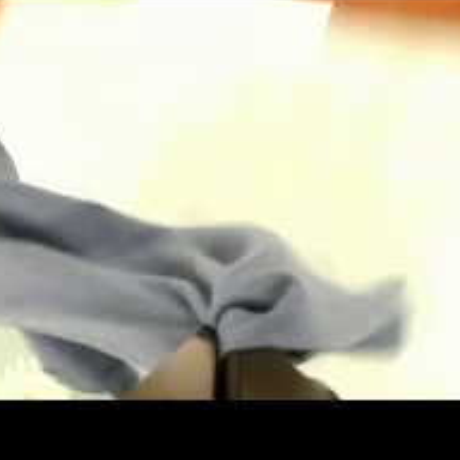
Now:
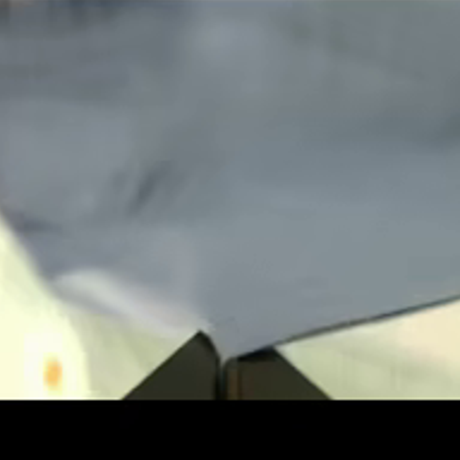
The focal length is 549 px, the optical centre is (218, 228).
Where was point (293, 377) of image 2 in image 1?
on the gripper
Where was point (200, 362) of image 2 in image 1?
on the gripper
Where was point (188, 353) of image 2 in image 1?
on the gripper
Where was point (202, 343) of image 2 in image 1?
on the gripper
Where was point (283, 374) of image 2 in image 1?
on the gripper
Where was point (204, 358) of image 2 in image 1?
on the gripper
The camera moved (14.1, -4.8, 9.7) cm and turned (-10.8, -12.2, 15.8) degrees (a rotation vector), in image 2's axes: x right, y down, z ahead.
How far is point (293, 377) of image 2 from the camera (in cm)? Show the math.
Match in image 1: it moves with the camera, so can't triangulate
Depth by eye ≈ 14.4 cm
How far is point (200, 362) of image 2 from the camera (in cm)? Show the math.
Match in image 1: it moves with the camera, so can't triangulate
Depth by eye ≈ 15.3 cm
